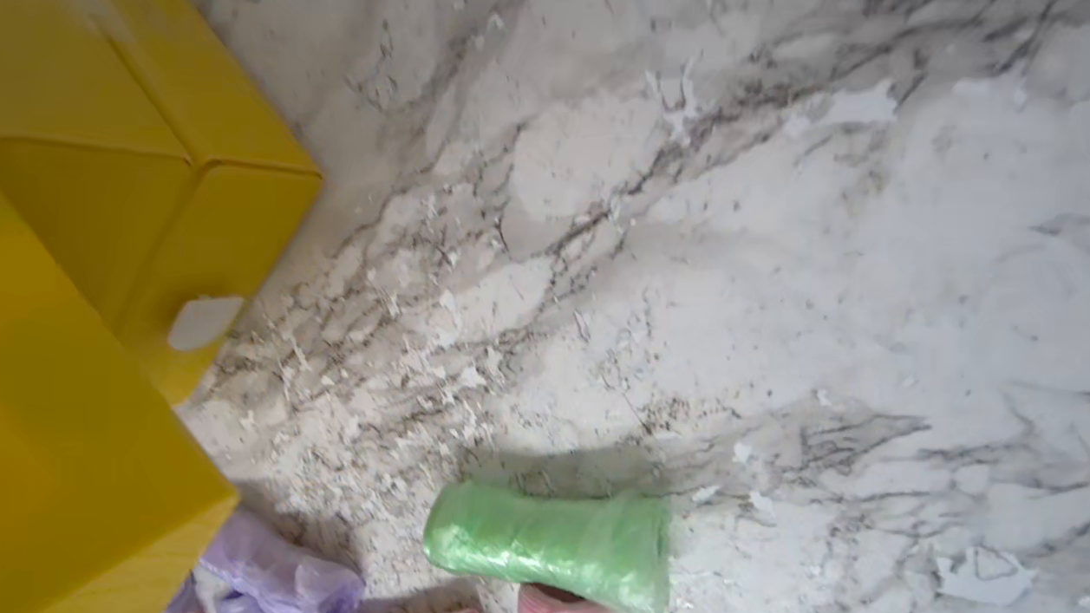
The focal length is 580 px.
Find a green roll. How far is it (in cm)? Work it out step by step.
Location: (590, 547)
Edges: (424, 541), (667, 561)
Apparent size = √((667 − 424)² + (561 − 541)²) = 244 px
True size ≈ 10.3 cm
Distance from the camera = focal length × true size / apparent size = 580 × 10.3 / 244 = 24.5 cm
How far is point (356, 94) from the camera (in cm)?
28.8
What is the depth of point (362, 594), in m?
0.34
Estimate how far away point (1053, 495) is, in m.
0.19
